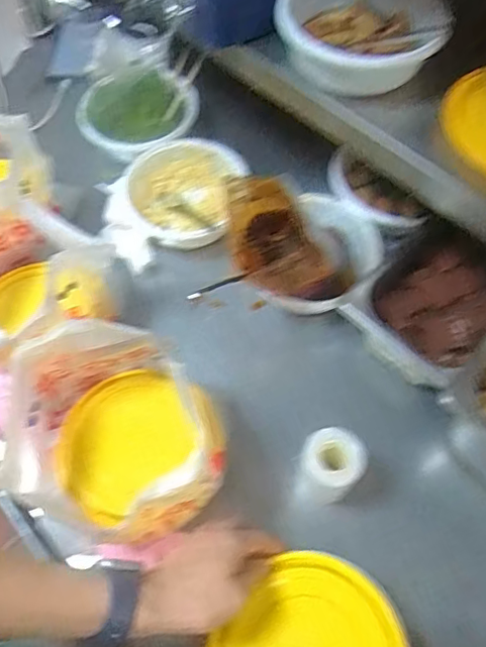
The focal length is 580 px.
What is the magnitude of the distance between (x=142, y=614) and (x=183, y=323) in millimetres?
394

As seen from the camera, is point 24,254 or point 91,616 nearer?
point 91,616

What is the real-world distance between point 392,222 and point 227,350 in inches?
10.65

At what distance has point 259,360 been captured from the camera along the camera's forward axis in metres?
0.766

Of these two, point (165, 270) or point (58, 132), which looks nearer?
point (165, 270)

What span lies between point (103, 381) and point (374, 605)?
0.342 metres

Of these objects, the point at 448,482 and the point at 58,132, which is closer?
the point at 448,482

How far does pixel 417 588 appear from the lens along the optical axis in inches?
24.10

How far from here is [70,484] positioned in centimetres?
59.6

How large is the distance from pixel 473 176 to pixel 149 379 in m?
0.394

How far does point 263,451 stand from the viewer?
2.478 feet

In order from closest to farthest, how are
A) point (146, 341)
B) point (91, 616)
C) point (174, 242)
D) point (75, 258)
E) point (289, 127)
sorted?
point (91, 616), point (146, 341), point (75, 258), point (174, 242), point (289, 127)

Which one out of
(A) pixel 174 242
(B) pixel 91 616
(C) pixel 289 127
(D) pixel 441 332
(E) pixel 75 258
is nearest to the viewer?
(B) pixel 91 616

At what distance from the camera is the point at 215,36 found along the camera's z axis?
24.57 inches

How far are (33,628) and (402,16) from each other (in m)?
0.672

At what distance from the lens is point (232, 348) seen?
765mm

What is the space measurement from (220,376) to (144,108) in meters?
0.436

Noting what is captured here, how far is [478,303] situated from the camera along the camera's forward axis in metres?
0.696

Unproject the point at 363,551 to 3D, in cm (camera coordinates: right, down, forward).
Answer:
(13.1, 24.9, 64.3)

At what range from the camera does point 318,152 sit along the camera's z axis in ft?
3.219

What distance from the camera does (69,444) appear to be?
0.609 m

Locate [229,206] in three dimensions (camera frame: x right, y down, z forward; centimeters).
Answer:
(-1.6, -14.0, 68.3)

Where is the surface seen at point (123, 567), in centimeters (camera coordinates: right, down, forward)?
(-9.0, 18.4, 44.1)
